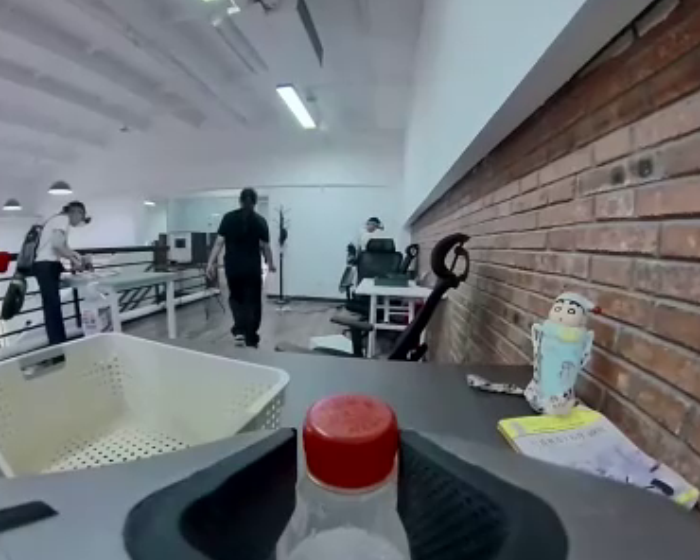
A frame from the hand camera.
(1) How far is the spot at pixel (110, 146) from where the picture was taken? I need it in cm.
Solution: Looks like 417.4 cm.
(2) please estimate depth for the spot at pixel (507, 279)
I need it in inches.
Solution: Looks like 36.1 in.
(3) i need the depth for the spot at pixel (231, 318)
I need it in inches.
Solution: It's roughly 156.2 in from the lens.
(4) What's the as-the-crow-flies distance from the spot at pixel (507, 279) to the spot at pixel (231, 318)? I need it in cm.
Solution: Estimated: 385.3 cm.
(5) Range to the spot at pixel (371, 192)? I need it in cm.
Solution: About 500.0 cm from the camera.
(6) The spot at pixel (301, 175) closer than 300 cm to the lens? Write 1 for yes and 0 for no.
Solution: 0
